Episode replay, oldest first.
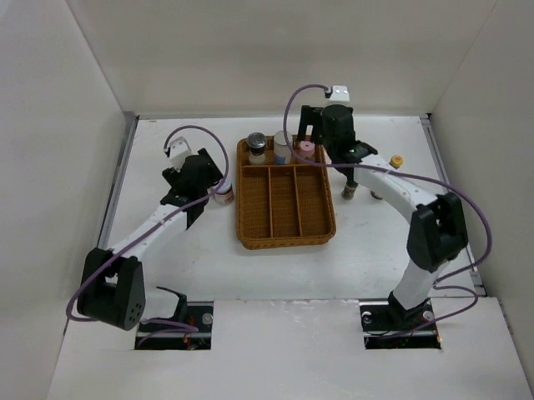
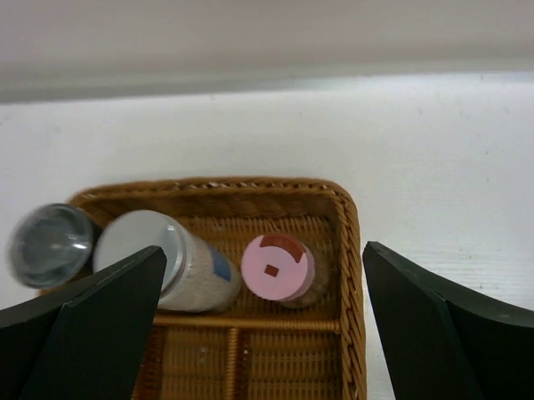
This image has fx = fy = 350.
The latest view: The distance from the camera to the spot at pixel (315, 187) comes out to 31 centimeters.
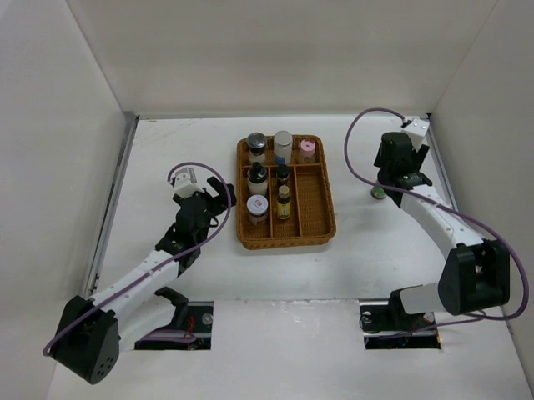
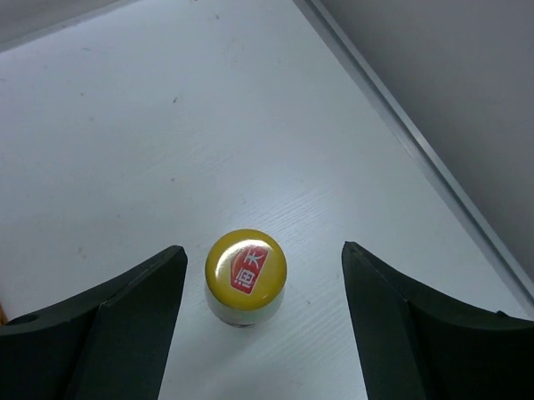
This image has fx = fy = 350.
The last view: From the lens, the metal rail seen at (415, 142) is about 39 centimeters away.
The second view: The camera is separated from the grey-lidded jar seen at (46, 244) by 25 centimeters.
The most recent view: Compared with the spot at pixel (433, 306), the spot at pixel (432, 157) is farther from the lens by 31 centimeters.
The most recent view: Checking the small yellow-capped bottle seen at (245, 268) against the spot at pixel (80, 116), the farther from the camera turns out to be the spot at pixel (80, 116).
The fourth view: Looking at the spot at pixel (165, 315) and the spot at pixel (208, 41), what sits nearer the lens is the spot at pixel (165, 315).
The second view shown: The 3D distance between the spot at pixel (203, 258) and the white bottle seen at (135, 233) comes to 5 centimeters.
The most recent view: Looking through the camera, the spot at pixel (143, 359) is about 10 centimeters away.
